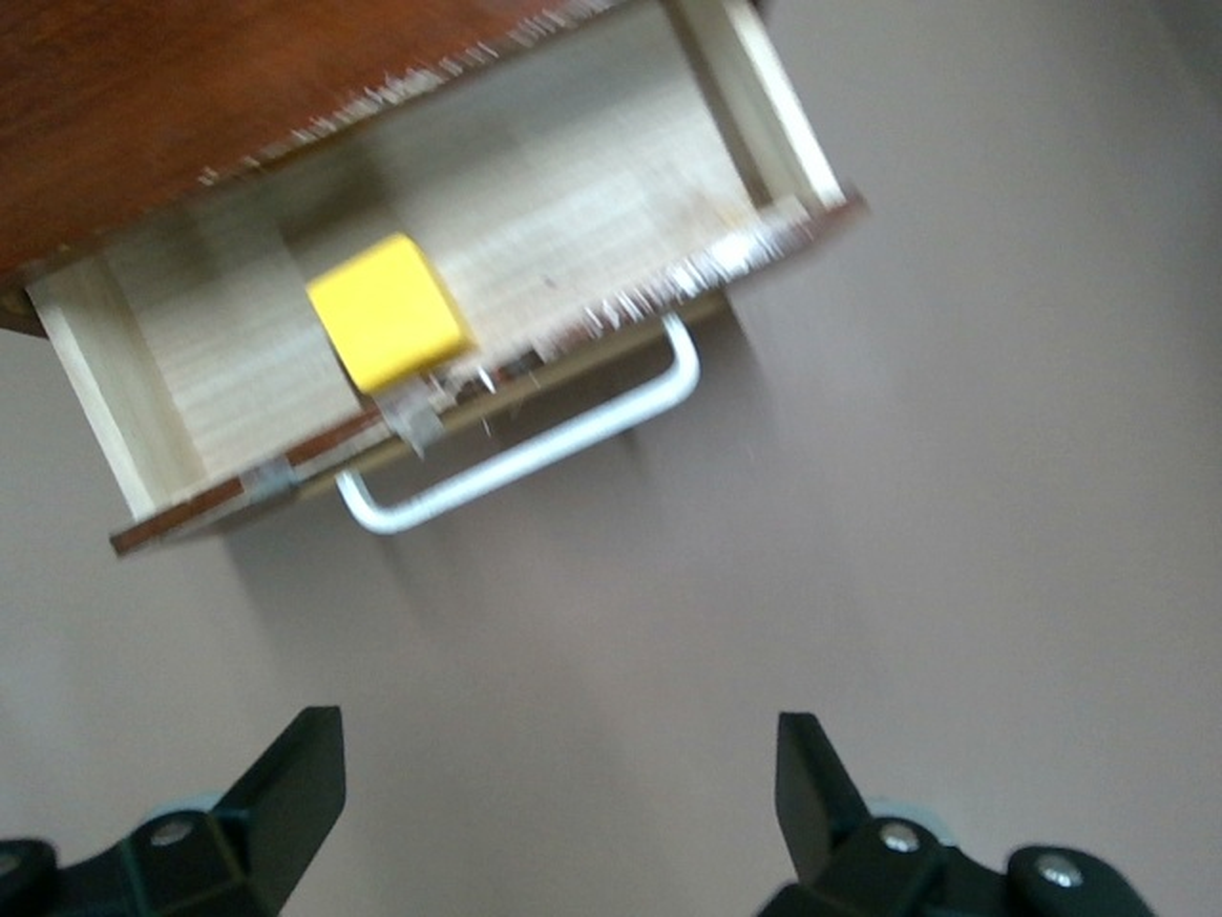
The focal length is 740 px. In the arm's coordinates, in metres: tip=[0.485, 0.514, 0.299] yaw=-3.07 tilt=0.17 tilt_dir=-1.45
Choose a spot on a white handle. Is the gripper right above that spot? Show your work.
White handle: at (652, 400)
Where the gripper would land: (599, 583)
Error right in the image: about 0.028 m
Error up in the image: about 0.095 m
Image right, in the arm's axes = (cos(yaw), sin(yaw)) = (cos(-3.07), sin(-3.07)) = (-0.997, -0.072)
Image up, in the arm's axes = (-sin(yaw), cos(yaw)) = (0.072, -0.997)
Move = error right * image right + error up * image up = 0.028 * (-0.997, -0.072) + 0.095 * (0.072, -0.997) = (-0.021, -0.097) m
Goal = tip + move = (0.485, 0.514) + (-0.021, -0.097) = (0.464, 0.417) m
Length of the move = sqrt((-0.021)^2 + (-0.097)^2) = 0.099 m
Lined up (within 0.02 m)? 0.099 >= 0.02, so no
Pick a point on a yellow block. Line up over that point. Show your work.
Yellow block: at (388, 314)
Where the gripper would land: (599, 583)
Error right in the image: about -0.081 m
Error up in the image: about 0.129 m
Image right, in the arm's axes = (cos(yaw), sin(yaw)) = (cos(-3.07), sin(-3.07)) = (-0.997, -0.072)
Image up, in the arm's axes = (-sin(yaw), cos(yaw)) = (0.072, -0.997)
Move = error right * image right + error up * image up = -0.081 * (-0.997, -0.072) + 0.129 * (0.072, -0.997) = (0.090, -0.123) m
Goal = tip + move = (0.485, 0.514) + (0.090, -0.123) = (0.575, 0.391) m
Length of the move = sqrt(0.090^2 + (-0.123)^2) = 0.152 m
Lined up to begin with (within 0.02 m)? 0.152 >= 0.02, so no
